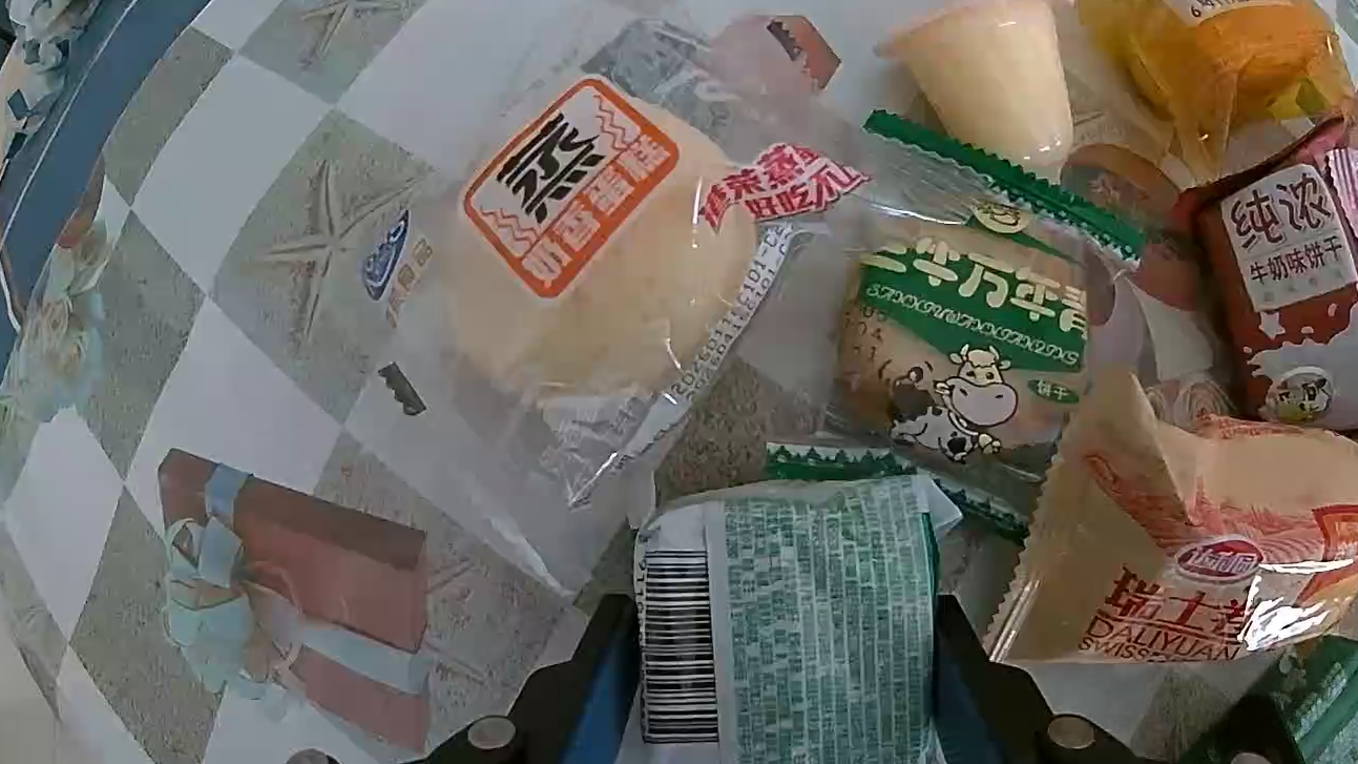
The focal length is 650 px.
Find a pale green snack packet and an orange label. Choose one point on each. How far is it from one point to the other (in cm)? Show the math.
Pale green snack packet: pixel (785, 602), depth: about 10.4 cm
Orange label: pixel (568, 180), depth: about 8.6 cm
Offset across the image: about 7.2 cm
Depth offset = 10.4 - 8.6 = 1.8 cm
Distance = sqrt(offset across the image^2 + depth offset^2) = sqrt(7.2^2 + 1.8^2) = 7.4 cm
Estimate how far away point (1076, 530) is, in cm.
10.8
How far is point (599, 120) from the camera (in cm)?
8.6
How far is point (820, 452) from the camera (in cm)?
12.2
